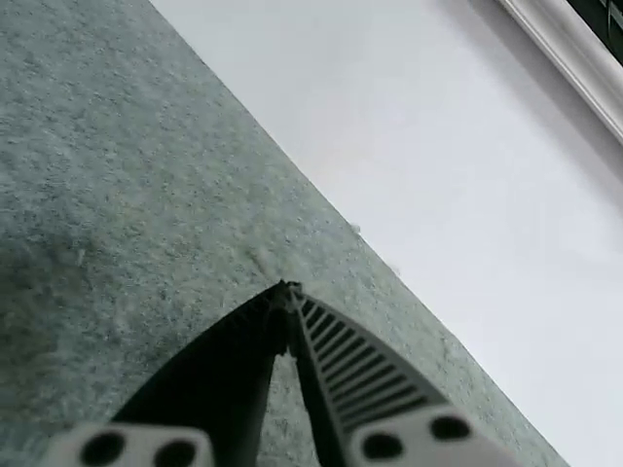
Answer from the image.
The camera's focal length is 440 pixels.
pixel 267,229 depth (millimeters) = 358
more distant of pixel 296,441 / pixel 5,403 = pixel 296,441
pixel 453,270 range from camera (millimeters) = 468
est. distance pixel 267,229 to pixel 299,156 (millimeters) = 142
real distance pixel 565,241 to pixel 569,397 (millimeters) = 179
